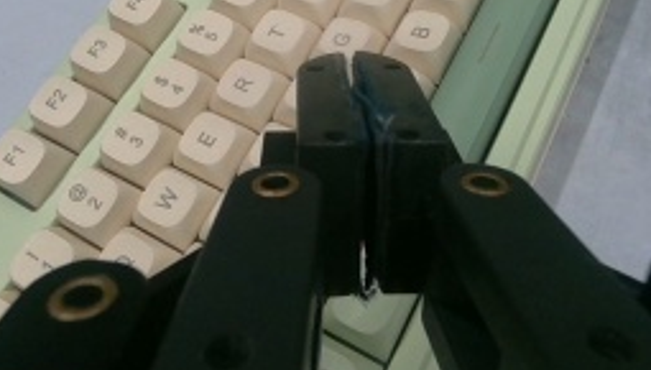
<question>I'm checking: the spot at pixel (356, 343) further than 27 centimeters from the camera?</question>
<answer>no</answer>
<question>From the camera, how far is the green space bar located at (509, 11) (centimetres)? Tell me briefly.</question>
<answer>The depth of the green space bar located at (509, 11) is 14.6 centimeters.</answer>
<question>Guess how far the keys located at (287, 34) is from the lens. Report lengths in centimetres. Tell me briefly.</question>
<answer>From where the picture was taken, the keys located at (287, 34) is about 15.6 centimeters away.</answer>
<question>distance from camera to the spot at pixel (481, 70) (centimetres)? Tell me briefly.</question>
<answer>The spot at pixel (481, 70) appears at a camera distance of 14.1 centimeters.</answer>
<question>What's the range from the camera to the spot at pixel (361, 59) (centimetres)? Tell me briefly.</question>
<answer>Relative to the camera, the spot at pixel (361, 59) sits at a depth of 10.9 centimeters.</answer>
